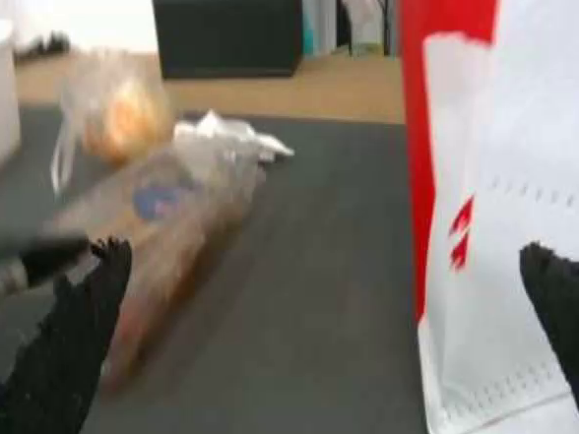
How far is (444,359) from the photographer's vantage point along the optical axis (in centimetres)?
20.4

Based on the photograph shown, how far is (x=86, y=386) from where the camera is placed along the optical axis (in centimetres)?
9.7

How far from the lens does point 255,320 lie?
28.9cm

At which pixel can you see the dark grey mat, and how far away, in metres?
(329,296), 0.304 metres

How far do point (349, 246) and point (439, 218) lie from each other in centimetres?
14.9

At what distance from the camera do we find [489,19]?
0.542 ft

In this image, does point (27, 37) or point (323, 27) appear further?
point (323, 27)

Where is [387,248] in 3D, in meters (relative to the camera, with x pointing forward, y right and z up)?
(0.341, 0.070, -0.017)

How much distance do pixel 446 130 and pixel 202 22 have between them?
0.577m

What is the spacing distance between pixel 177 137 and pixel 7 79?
8.25 inches

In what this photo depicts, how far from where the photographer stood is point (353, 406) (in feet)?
0.772

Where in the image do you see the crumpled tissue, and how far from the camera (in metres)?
[231, 135], 0.450 metres

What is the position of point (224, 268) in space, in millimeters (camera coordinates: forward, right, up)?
(334, -46, -27)

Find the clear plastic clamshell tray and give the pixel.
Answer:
(166, 218)

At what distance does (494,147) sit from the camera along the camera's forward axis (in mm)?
172

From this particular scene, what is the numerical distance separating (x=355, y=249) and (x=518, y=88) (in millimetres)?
188

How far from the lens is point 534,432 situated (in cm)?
18.7

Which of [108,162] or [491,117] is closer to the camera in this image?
[491,117]

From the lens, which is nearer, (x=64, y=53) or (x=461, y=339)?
(x=461, y=339)

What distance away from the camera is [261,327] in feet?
0.933
